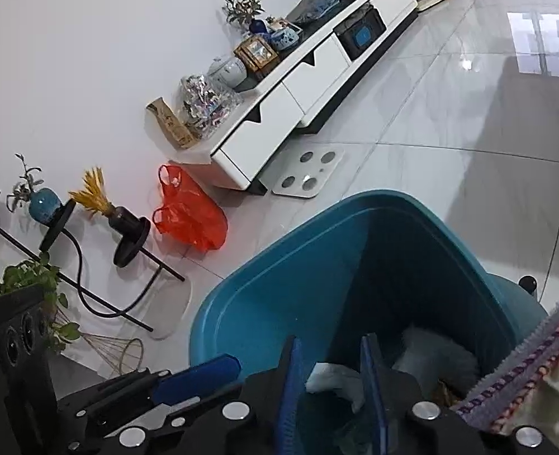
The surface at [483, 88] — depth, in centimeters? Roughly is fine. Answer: 120 centimeters
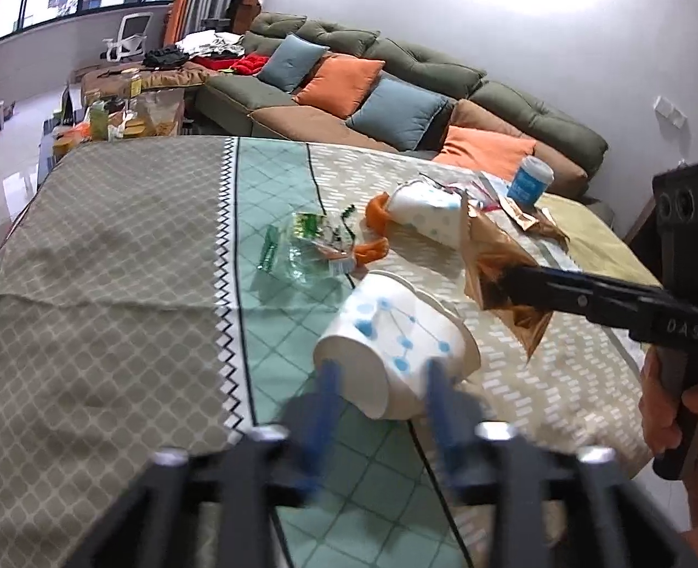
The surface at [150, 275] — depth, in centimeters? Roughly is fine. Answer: 19 centimeters
